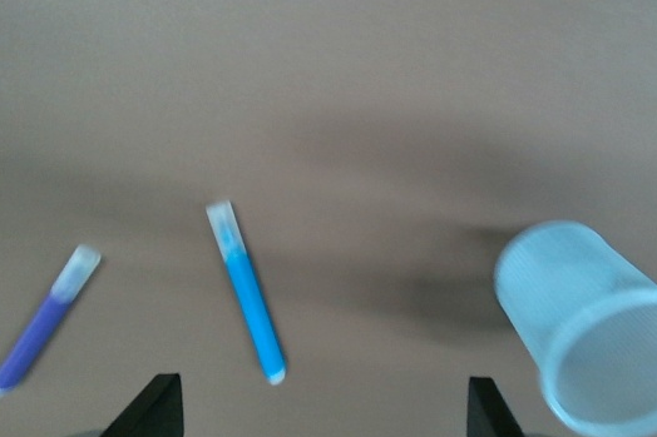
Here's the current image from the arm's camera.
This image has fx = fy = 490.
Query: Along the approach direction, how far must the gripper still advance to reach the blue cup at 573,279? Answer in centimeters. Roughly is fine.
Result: 10 centimeters
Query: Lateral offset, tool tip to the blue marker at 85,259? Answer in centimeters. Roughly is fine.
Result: left: 17 centimeters
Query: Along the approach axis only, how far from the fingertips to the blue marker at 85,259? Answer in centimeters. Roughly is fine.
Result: 15 centimeters
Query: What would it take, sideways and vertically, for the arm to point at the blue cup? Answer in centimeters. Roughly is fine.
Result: right: 12 centimeters; up: 1 centimeter
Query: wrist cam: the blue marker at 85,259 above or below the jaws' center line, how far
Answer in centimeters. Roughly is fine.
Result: up: 1 centimeter
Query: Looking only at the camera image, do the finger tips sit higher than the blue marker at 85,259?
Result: no
